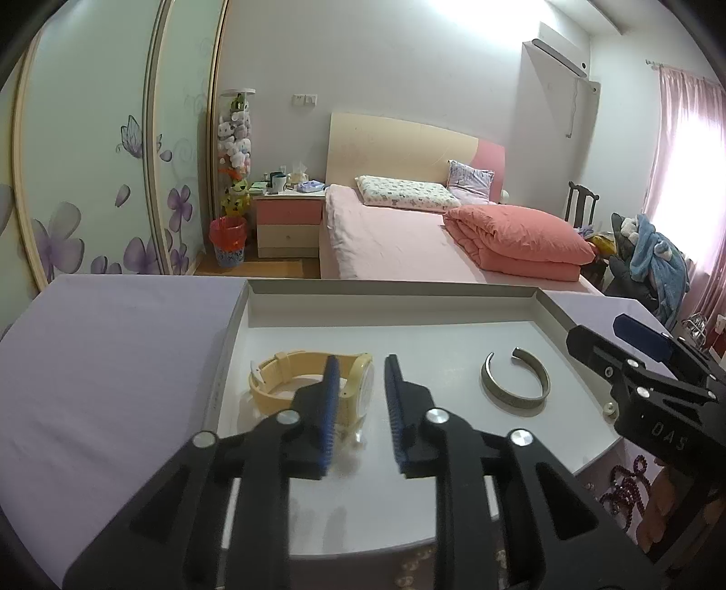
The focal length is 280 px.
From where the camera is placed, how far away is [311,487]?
0.410 feet

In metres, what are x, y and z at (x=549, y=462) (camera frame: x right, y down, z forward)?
(0.047, 0.042, 0.049)

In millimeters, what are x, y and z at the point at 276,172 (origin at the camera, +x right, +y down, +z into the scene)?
(-604, -874, 1771)

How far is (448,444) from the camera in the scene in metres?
0.062

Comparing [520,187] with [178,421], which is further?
[520,187]

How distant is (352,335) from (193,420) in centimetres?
14.5

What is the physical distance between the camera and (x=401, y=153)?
6.071ft

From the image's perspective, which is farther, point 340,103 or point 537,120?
point 537,120

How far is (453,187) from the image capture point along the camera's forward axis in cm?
193.0

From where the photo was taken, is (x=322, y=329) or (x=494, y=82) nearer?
(x=322, y=329)

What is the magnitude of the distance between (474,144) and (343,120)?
104.9 cm

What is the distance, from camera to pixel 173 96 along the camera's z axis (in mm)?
909

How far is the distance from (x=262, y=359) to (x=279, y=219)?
1.675m

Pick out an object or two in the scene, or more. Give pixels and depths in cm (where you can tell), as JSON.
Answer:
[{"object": "table", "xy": [114, 363]}, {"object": "white tray", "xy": [389, 297], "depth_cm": 25.8}, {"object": "yellow watch", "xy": [288, 375], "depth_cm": 16.9}]

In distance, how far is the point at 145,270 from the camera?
3.391ft

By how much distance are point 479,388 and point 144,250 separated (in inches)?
55.66

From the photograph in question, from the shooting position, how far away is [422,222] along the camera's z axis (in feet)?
4.945

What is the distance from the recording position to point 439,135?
71.22 inches
